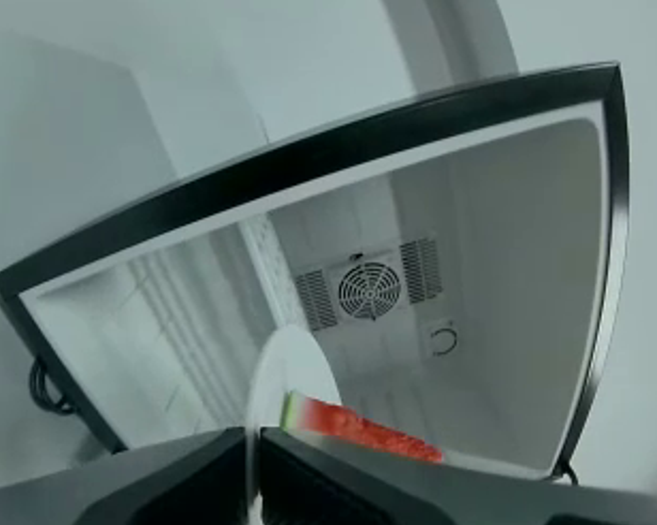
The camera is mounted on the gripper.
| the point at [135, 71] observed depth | 57cm |
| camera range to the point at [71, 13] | 49cm |
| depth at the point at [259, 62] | 61cm |
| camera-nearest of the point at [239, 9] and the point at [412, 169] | the point at [412, 169] |
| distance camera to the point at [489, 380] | 42cm |
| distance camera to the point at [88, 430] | 25cm |
